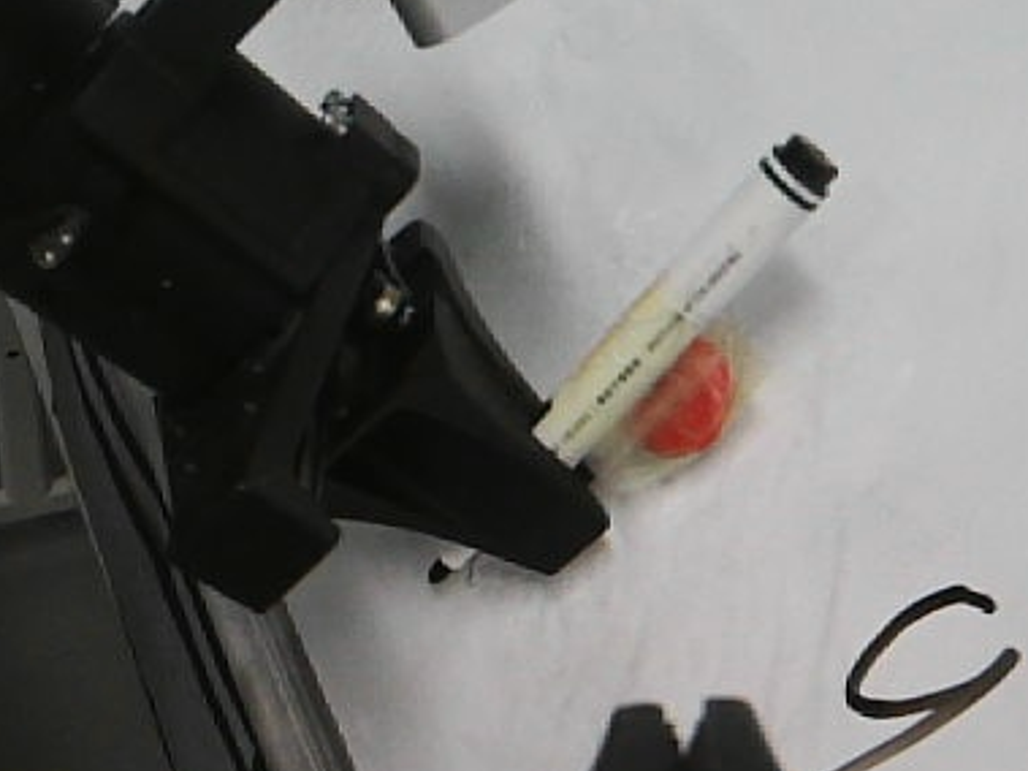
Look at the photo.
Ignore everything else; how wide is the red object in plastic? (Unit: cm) about 1.9 centimeters
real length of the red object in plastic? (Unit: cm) about 2.8 centimeters
